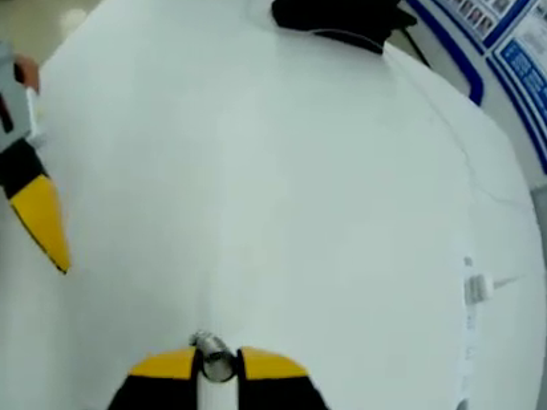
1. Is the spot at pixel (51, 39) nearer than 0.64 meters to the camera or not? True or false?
false
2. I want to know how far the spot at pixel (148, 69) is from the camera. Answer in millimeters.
264
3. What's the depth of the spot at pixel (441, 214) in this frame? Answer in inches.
13.2
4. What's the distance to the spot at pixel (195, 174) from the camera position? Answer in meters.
0.230
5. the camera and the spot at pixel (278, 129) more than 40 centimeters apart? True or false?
false
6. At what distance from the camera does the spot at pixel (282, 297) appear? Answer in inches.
8.4
